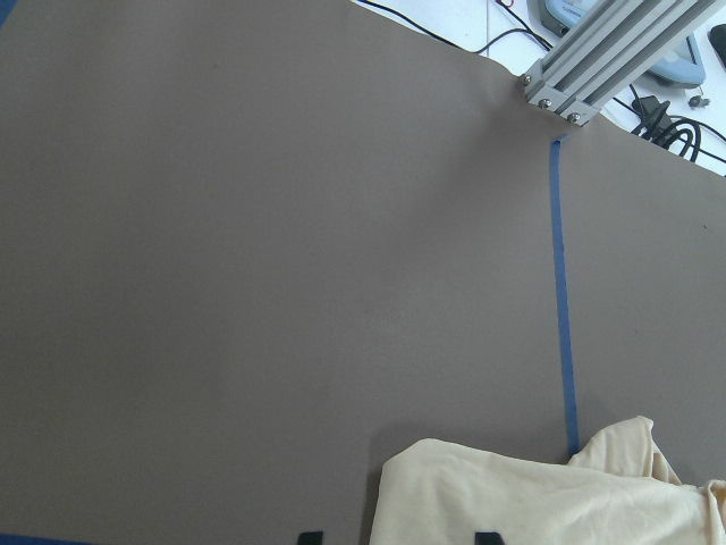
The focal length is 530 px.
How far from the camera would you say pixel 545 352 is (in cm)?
36.5

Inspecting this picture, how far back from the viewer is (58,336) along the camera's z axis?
24.8cm

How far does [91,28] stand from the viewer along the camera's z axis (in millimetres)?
317

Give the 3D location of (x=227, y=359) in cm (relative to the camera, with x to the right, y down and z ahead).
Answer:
(-7.1, 4.4, 27.5)

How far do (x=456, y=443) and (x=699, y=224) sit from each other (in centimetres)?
36.2

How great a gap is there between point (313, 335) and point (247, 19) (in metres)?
0.231

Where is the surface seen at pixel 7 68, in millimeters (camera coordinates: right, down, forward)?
(-195, -113, 287)

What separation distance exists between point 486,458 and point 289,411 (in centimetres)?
12.0

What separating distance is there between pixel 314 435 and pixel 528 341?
0.167 metres

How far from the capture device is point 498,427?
1.073 feet

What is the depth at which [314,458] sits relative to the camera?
0.898ft

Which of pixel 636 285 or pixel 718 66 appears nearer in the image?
pixel 636 285

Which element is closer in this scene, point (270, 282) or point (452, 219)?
point (270, 282)

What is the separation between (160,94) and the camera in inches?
12.56

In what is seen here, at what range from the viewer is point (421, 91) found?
416 millimetres

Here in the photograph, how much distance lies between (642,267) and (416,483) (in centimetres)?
28.6

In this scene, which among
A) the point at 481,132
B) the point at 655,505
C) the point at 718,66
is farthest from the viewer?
the point at 718,66

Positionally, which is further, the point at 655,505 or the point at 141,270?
the point at 655,505

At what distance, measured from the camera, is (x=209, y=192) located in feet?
1.009

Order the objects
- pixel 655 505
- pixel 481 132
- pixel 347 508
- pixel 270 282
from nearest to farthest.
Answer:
pixel 347 508
pixel 270 282
pixel 655 505
pixel 481 132

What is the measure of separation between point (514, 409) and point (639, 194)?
0.873 ft

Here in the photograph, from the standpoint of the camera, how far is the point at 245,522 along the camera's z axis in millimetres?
249

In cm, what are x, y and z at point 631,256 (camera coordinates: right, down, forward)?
(22.5, -1.6, 44.4)
